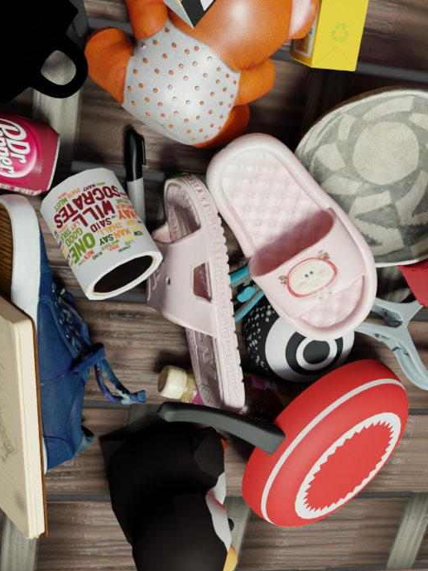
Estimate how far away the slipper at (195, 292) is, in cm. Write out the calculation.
Opposite edges: (177, 176), (204, 404)
Actual size parallel to the image plane ≈ 21.5 cm
Size in pixels = √((204 − 177)² + (404 − 176)²) = 230 px
Focal length ≈ 760 px
Distance from the camera = focal length × actual size / size in pixels = 760 × 21.5 / 230 = 71.0 cm
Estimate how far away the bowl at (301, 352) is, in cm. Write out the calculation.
Opposite edges: (242, 322), (345, 360)
Actual size parallel to the image plane ≈ 11.4 cm
Size in pixels = √((345 − 242)² + (360 − 322)²) = 110 px
Distance from the camera = focal length × actual size / size in pixels = 760 × 11.4 / 110 = 78.8 cm
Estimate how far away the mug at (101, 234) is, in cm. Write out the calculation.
Opposite edges: (66, 178), (131, 289)
Actual size parallel to the image plane ≈ 11.5 cm
Size in pixels = √((131 − 66)² + (289 − 178)²) = 129 px
Distance from the camera = focal length × actual size / size in pixels = 760 × 11.5 / 129 = 67.8 cm
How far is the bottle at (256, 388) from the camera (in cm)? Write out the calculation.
Opposite edges: (158, 375), (289, 403)
Actual size parallel to the image plane ≈ 14.1 cm
Size in pixels = √((289 − 158)² + (403 − 375)²) = 134 px
Distance from the camera = focal length × actual size / size in pixels = 760 × 14.1 / 134 = 80.0 cm
